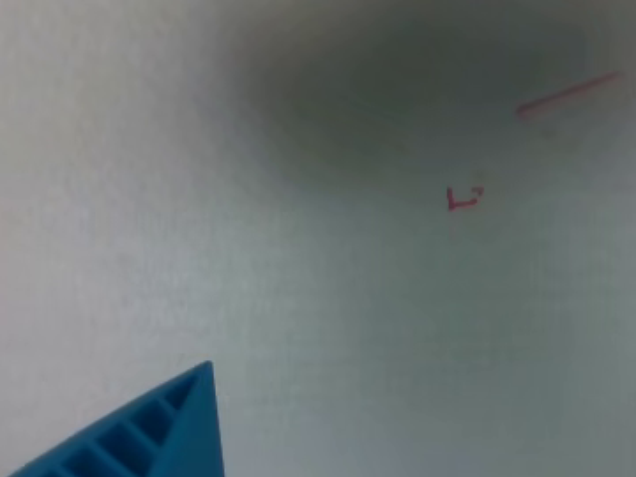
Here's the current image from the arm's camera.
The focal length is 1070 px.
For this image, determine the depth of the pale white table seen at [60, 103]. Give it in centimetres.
It's roughly 33.1cm from the lens.
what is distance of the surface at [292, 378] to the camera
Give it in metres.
About 0.354m.
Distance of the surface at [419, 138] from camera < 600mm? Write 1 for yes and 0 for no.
1
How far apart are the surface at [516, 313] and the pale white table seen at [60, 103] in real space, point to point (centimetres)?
15.4cm or so.
